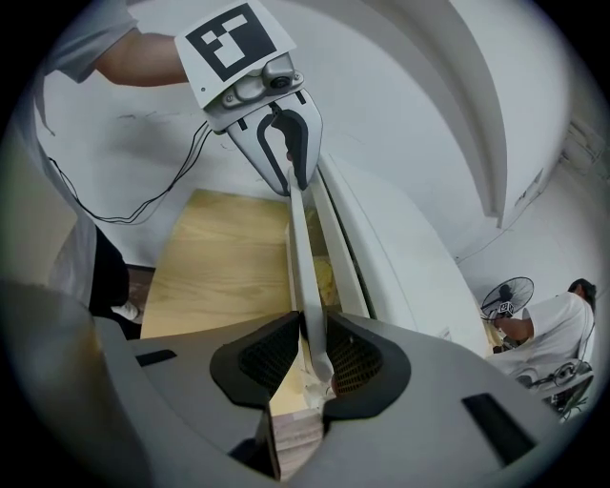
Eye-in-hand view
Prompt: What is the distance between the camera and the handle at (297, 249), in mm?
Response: 129mm

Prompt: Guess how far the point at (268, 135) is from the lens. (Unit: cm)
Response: 34.5cm

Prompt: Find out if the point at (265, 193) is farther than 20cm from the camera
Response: yes

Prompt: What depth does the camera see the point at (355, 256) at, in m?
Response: 0.126m

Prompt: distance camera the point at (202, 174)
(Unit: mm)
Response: 386mm

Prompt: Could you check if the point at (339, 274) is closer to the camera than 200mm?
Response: yes

